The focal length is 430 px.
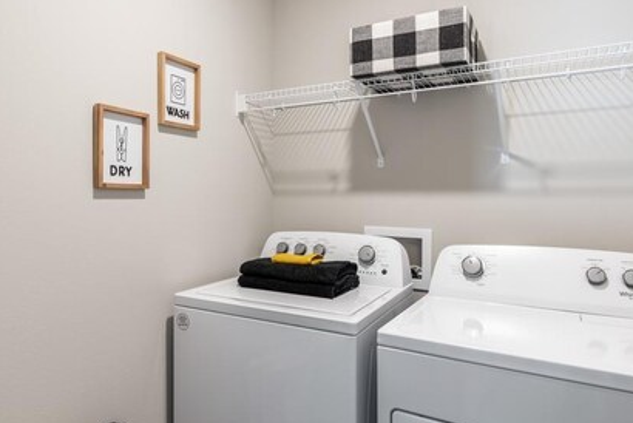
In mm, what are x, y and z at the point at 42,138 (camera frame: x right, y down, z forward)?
(-750, -200, 1124)

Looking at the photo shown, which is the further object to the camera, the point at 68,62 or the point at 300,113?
the point at 300,113

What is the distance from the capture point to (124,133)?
1353 millimetres

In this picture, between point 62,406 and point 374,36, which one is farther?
point 374,36

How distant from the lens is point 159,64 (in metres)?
1.47

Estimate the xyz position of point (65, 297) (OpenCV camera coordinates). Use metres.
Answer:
(-0.72, 0.25, 1.20)

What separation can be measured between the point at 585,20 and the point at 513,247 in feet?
2.74

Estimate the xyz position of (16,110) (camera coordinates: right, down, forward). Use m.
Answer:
(-0.78, -0.26, 1.06)

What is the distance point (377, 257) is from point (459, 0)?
1080 millimetres

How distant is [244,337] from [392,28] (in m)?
1.19

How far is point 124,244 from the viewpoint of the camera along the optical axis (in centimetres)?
137

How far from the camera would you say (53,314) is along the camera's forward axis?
45.9 inches

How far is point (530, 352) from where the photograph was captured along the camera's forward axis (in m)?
1.05

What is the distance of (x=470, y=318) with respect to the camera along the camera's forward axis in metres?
1.33

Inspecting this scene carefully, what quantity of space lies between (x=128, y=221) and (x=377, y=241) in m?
0.92

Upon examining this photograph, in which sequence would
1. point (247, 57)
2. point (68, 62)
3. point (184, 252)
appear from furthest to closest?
point (247, 57), point (184, 252), point (68, 62)

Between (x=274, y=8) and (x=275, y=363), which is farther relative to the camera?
(x=274, y=8)

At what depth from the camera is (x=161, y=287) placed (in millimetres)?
1516

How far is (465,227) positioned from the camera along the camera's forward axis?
70.6 inches

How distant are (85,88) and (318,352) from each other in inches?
40.5

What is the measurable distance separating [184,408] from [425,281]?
1.04 m

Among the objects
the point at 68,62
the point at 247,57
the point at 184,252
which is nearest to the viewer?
the point at 68,62

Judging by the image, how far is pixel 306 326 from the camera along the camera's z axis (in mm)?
1251
